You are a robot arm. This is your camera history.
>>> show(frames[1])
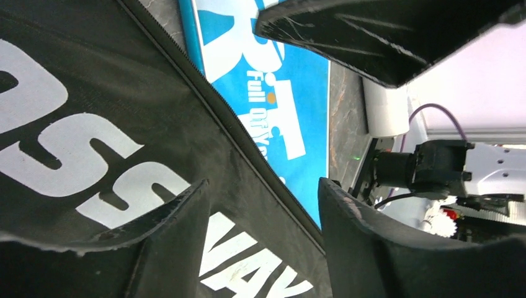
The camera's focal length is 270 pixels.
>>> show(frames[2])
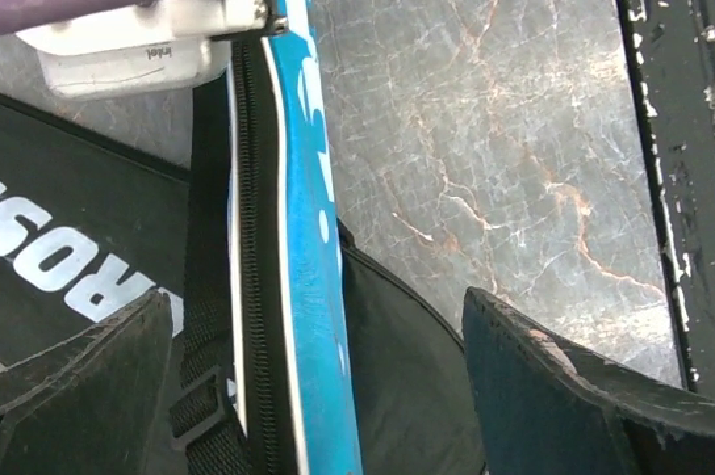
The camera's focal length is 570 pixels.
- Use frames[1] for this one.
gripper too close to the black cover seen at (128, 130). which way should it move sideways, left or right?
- right
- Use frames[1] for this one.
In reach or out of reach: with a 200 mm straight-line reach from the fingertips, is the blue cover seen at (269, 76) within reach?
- yes
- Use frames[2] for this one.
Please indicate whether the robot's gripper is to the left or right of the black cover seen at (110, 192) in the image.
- right
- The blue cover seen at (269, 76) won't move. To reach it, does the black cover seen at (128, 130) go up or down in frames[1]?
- up
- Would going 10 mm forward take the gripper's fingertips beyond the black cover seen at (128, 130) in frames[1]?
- no
